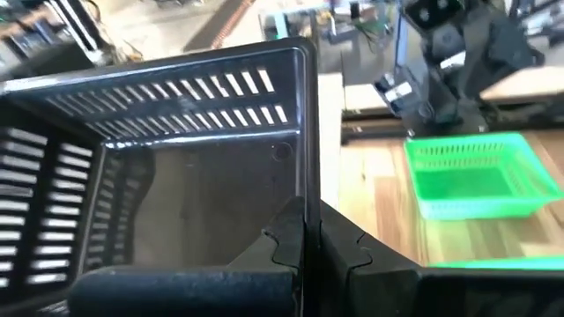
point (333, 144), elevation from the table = 15.2 centimeters
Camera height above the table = 38.0 centimeters
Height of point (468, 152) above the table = 2.0 centimeters
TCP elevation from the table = 28.8 centimeters
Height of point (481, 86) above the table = 15.6 centimeters
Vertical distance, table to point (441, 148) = 3.3 centimeters
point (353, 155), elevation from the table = 0.0 centimeters
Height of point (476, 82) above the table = 16.2 centimeters
